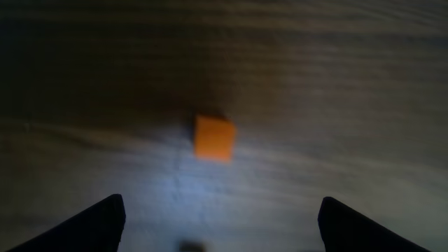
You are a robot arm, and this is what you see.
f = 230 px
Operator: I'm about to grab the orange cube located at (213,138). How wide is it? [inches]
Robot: 1.1
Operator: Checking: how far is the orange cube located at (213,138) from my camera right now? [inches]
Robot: 6.2
